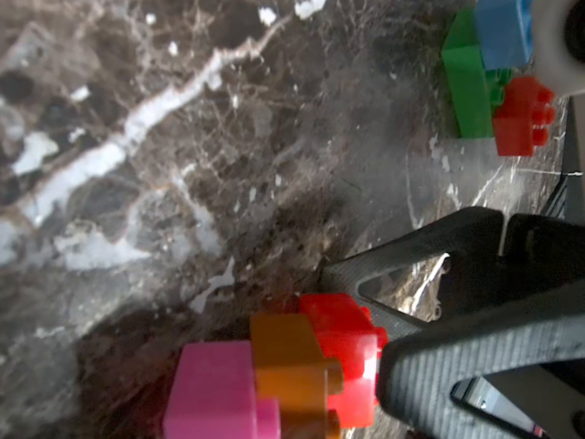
> Find which of pixel 390,161 and pixel 508,308 lies farther from the camera.
pixel 390,161
> Give me the depth of pixel 270,232.
123 mm
> What's the depth of pixel 304,367 in this frame?
91 mm
